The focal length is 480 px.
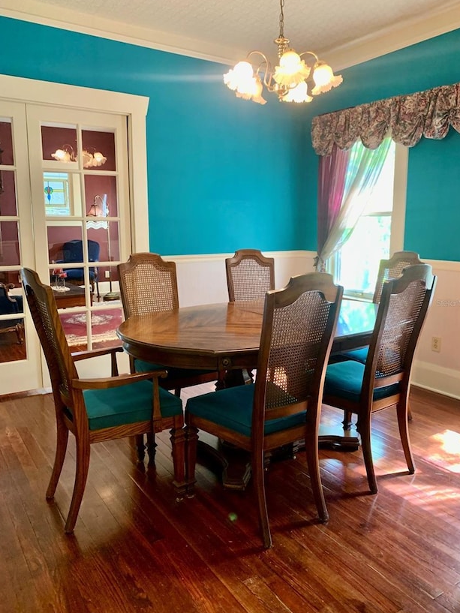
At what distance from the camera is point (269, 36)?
393 centimetres

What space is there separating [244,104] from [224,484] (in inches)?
137

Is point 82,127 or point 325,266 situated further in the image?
point 325,266

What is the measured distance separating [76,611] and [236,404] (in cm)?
96

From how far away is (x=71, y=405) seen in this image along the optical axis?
6.66 ft

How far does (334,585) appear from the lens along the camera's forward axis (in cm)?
172

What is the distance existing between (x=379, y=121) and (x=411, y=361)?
232 centimetres

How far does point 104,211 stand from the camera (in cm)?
392

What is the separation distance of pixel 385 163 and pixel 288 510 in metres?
3.05

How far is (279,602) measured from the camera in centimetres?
164

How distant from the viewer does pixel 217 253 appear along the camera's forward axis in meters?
4.50

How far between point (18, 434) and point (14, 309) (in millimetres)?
1071

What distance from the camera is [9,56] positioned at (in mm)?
3355

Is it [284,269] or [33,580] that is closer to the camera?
[33,580]

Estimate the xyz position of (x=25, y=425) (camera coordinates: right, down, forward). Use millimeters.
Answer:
(-1336, 773, 3139)

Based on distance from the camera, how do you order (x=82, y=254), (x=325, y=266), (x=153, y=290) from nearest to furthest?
1. (x=153, y=290)
2. (x=82, y=254)
3. (x=325, y=266)

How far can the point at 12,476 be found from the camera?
2.50m

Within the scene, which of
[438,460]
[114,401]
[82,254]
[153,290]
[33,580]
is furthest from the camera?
[82,254]

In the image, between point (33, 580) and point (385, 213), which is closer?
point (33, 580)

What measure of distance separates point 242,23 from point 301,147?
148cm

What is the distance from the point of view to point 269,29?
12.5ft

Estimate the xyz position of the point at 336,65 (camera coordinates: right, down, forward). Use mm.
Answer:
(969, -2190, 4322)

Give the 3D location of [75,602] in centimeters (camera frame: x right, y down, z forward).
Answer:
(-53, 102, 166)
